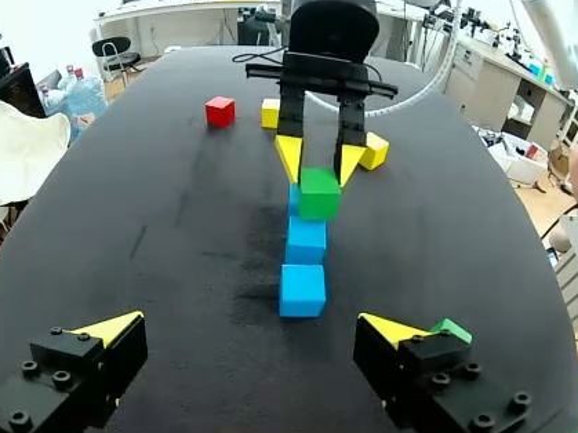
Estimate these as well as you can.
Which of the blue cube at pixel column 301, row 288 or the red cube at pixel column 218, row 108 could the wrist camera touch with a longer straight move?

the red cube

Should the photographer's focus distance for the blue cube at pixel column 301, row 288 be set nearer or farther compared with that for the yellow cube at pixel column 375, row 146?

nearer

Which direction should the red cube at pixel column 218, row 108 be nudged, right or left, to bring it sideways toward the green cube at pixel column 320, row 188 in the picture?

right

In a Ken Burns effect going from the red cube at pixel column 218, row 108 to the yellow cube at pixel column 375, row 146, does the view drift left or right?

right

